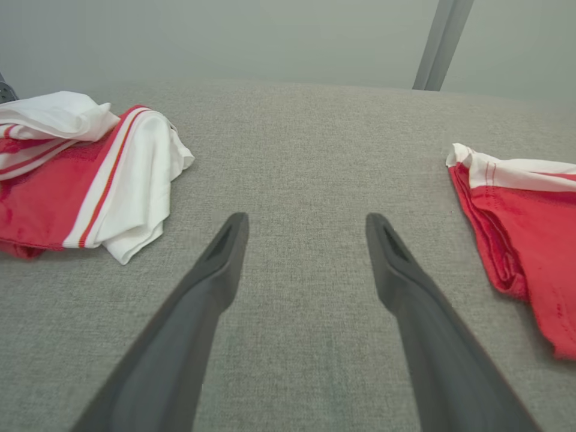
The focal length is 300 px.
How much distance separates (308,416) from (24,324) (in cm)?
15.1

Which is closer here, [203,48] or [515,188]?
[515,188]

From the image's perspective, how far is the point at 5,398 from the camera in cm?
13.0

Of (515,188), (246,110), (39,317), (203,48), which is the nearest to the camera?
(39,317)

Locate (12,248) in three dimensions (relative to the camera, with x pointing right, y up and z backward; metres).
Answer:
(-0.159, -0.019, -0.167)

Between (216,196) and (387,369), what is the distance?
0.498ft

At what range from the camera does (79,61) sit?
2.067ft

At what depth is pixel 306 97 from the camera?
13.48 inches

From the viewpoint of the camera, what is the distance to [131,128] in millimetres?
214

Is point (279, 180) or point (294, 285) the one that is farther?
point (279, 180)

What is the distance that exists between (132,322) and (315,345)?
0.310 ft

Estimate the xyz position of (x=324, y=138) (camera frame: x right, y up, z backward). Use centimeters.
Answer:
(3.4, 7.1, -26.8)

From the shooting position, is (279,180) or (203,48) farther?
(203,48)

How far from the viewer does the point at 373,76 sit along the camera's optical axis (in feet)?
2.155

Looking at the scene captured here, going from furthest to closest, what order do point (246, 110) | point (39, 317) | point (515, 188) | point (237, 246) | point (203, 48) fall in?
1. point (203, 48)
2. point (246, 110)
3. point (515, 188)
4. point (39, 317)
5. point (237, 246)

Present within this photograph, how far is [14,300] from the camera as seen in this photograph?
6.28 inches

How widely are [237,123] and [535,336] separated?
277 millimetres

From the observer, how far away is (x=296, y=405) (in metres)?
0.133

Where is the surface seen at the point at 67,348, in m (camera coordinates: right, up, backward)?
(-0.108, -0.065, -0.145)

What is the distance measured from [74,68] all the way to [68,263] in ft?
2.231

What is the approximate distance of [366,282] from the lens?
0.170 meters

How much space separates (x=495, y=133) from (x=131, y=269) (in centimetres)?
34.8

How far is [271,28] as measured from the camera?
58.9 centimetres
